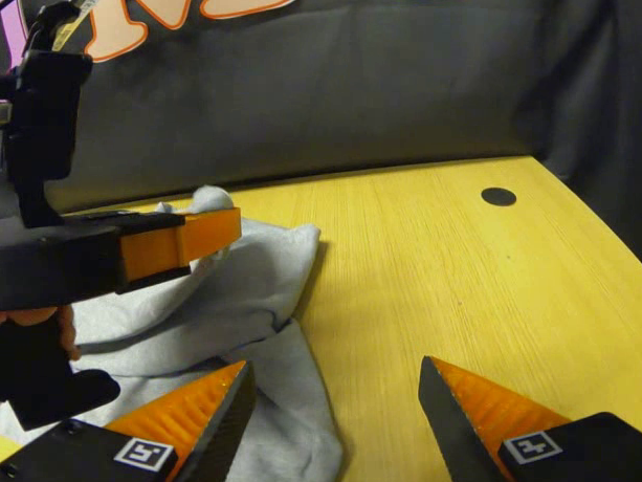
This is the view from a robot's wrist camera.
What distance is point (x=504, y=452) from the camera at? 2.5 inches
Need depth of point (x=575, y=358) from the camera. 8.8 inches
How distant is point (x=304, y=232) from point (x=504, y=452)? 13.3 inches
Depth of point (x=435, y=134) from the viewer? 19.6 inches
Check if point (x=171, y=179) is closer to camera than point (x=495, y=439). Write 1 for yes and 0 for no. 0
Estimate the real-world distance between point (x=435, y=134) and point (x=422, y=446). 19.3 inches
